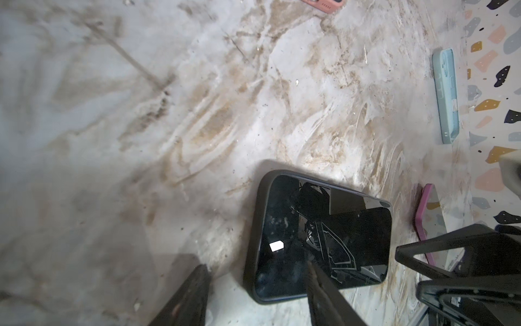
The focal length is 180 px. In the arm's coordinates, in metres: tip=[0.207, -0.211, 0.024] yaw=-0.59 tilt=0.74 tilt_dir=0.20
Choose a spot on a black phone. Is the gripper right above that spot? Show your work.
Black phone: at (317, 221)
Spot straight below the gripper: (243, 268)
Gap right in the picture ≈ 0.053 m
Gap up in the picture ≈ 0.020 m
Picture right, in the arm's axes = (cos(yaw), sin(yaw)) = (cos(-0.59), sin(-0.59)) = (0.831, -0.556)
Picture up, in the arm's axes = (-sin(yaw), cos(yaw)) = (0.556, 0.831)
Move = gap right · picture right + gap up · picture up = 0.053 · (0.831, -0.556) + 0.020 · (0.556, 0.831) = (0.055, -0.013) m
Goal = tip + move = (0.207, -0.211) + (0.055, -0.013) = (0.262, -0.224) m
Length of the move = √(0.055² + (-0.013)²) = 0.057 m
Lined up (within 0.02 m)? 0.057 ≥ 0.02, so no
